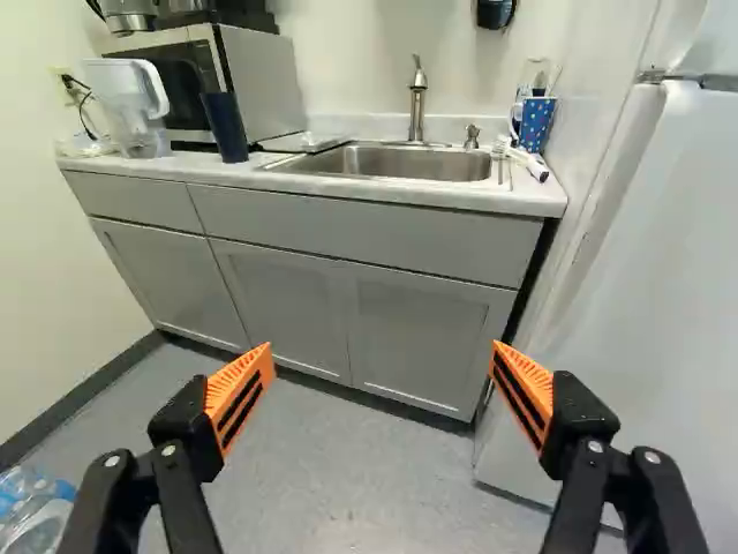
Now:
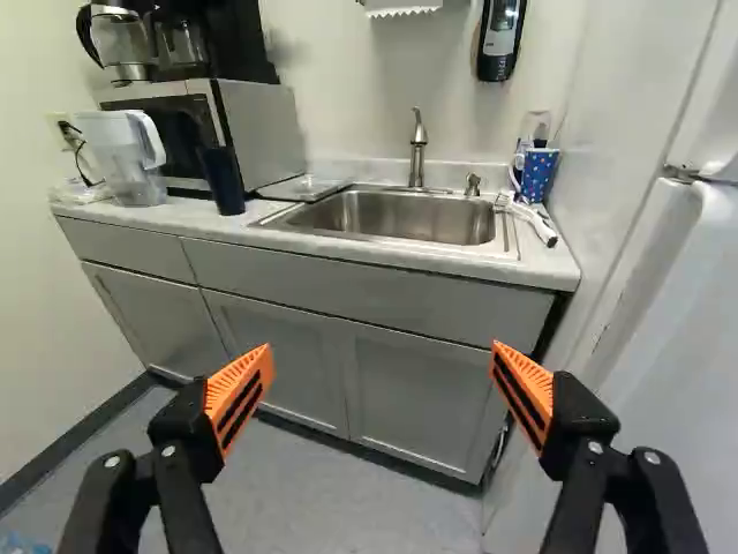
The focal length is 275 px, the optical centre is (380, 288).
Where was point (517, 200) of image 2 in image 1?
[513, 146]
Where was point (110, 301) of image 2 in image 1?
[118, 258]
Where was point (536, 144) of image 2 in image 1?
[535, 93]
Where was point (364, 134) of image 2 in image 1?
[364, 88]
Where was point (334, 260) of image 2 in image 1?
[339, 199]
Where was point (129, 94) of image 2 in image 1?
[131, 44]
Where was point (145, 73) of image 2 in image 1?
[146, 23]
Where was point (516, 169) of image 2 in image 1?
[514, 120]
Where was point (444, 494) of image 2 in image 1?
[440, 431]
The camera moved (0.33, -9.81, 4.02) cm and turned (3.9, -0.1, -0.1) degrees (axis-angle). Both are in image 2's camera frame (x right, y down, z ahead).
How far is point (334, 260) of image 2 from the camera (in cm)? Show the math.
Same point in image 1: (339, 199)
Lens distortion: small
Corrected for the turn = (339, 199) rotated by (-3.9, 0.1, 0.1) degrees = (340, 219)
Disparity in y = 219 - 260 = -41 px
Pixels from centre = 219 - 288 = -69 px
Depth = (focal length * move down - pixels from centre * move ahead) / disparity = (275 * (-9.81) - (-69) * 4.02) / (-41) = (-2697.75 - (-277.38)) / (-41) = -2420.37 / (-41) = 59.0 cm
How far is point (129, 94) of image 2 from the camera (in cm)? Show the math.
Same point in image 1: (131, 44)
Lens distortion: too large to triangulate
Depth by eye ~ 77.3 cm
